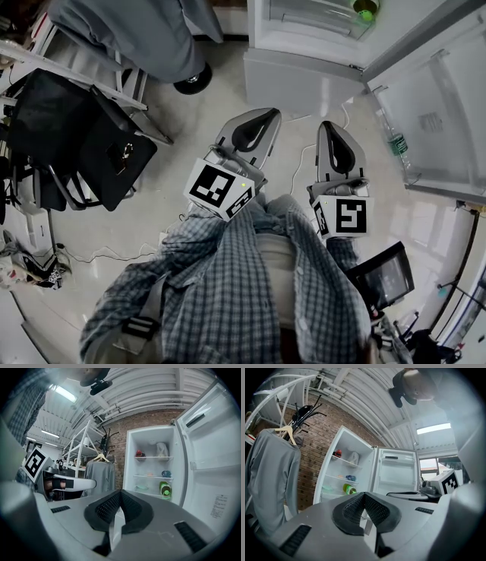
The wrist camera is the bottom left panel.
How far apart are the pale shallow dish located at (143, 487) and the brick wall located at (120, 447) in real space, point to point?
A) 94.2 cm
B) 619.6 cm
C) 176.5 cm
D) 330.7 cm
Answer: A
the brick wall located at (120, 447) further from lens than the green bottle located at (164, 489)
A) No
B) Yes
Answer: B
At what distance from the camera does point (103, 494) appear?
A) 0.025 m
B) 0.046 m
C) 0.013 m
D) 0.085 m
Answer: D
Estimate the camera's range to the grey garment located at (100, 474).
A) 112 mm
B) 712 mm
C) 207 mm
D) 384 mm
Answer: B
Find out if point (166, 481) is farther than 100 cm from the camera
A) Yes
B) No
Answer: B
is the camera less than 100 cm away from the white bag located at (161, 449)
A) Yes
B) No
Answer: A
